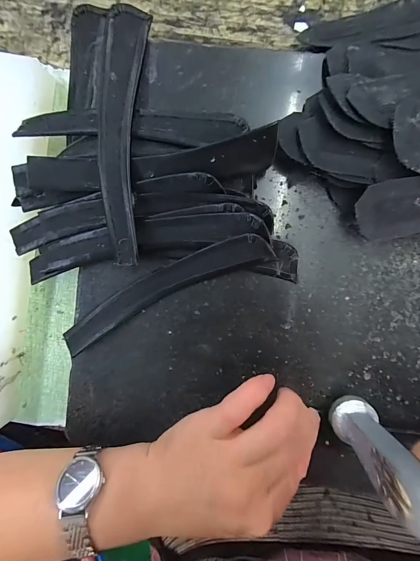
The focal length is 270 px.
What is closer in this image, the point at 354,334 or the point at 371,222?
the point at 371,222

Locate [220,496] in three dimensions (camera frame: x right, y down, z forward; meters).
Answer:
(0.005, 0.113, 0.145)

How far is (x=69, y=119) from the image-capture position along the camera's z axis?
0.625ft

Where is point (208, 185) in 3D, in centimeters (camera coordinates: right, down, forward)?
(-0.1, -6.1, 17.5)

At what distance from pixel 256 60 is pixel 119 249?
0.157 metres

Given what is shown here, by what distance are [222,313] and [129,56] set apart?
0.601ft

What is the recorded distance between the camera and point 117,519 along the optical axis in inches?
6.34

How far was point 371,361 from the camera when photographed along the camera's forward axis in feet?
0.649

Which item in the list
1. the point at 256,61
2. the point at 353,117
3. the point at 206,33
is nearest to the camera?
the point at 353,117

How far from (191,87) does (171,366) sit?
19.7 cm

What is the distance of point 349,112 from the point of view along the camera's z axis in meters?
0.160

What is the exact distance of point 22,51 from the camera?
0.217 m

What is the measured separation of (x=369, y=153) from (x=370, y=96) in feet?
0.098

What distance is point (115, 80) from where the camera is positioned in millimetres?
177

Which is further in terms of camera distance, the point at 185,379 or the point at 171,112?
the point at 185,379

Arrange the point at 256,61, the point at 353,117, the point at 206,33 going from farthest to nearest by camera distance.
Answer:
1. the point at 206,33
2. the point at 256,61
3. the point at 353,117

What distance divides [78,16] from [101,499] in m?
0.334

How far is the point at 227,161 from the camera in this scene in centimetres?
17.4

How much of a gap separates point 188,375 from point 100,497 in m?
0.088

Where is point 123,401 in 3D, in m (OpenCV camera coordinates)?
(-0.067, 0.094, 0.212)

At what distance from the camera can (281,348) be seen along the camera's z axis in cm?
20.1

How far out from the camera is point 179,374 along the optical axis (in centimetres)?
20.7
